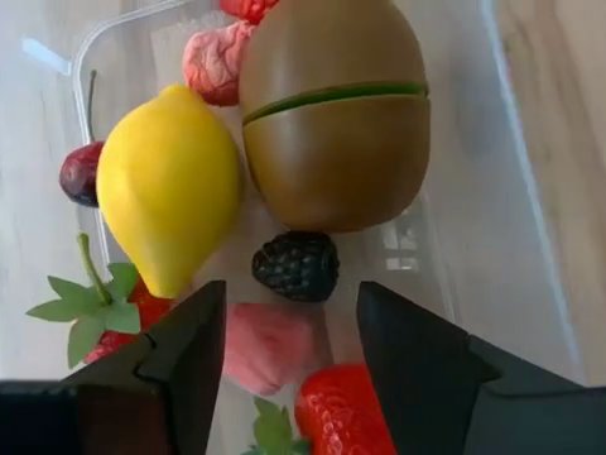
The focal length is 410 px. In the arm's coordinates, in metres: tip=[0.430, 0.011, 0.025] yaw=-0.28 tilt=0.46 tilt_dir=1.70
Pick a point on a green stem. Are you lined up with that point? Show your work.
Green stem: pixel (101, 291)
Where the gripper would land: (306, 298)
Error right in the picture ≈ -0.075 m
Error up in the picture ≈ 0.000 m
Picture right, in the arm's axes = (cos(yaw), sin(yaw)) = (cos(-0.28), sin(-0.28)) = (0.961, -0.276)
Picture up, in the arm's axes = (-sin(yaw), cos(yaw)) = (0.276, 0.961)
Move = error right × picture right + error up × picture up = -0.075 × (0.961, -0.276) + 0.000 × (0.276, 0.961) = (-0.072, 0.021) m
Goal = tip + move = (0.430, 0.011) + (-0.072, 0.021) = (0.358, 0.032) m
Length of the move = √((-0.072)² + 0.021²) = 0.075 m
Lined up (within 0.02 m)? 0.075 ≥ 0.02, so no
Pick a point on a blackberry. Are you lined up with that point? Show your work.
Blackberry: pixel (294, 263)
Where the gripper would land: (306, 298)
Error right in the picture ≈ -0.003 m
Error up in the picture ≈ 0.011 m
Picture right, in the arm's axes = (cos(yaw), sin(yaw)) = (cos(-0.28), sin(-0.28)) = (0.961, -0.276)
Picture up, in the arm's axes = (-sin(yaw), cos(yaw)) = (0.276, 0.961)
Move = error right × picture right + error up × picture up = -0.003 × (0.961, -0.276) + 0.011 × (0.276, 0.961) = (0.000, 0.011) m
Goal = tip + move = (0.430, 0.011) + (0.000, 0.011) = (0.430, 0.022) m
Length of the move = √(0.000² + 0.011²) = 0.011 m
Lined up (within 0.02 m)? 0.011 < 0.02, so yes
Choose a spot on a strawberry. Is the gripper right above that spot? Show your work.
Strawberry: pixel (337, 410)
Where the gripper would land: (306, 298)
Error right in the picture ≈ 0.009 m
Error up in the picture ≈ -0.033 m
Picture right, in the arm's axes = (cos(yaw), sin(yaw)) = (cos(-0.28), sin(-0.28)) = (0.961, -0.276)
Picture up, in the arm's axes = (-sin(yaw), cos(yaw)) = (0.276, 0.961)
Move = error right × picture right + error up × picture up = 0.009 × (0.961, -0.276) + (-0.033) × (0.276, 0.961) = (0.000, -0.034) m
Goal = tip + move = (0.430, 0.011) + (0.000, -0.034) = (0.430, -0.023) m
Length of the move = √(0.000² + (-0.034)²) = 0.034 m
Lined up (within 0.02 m)? 0.034 ≥ 0.02, so no
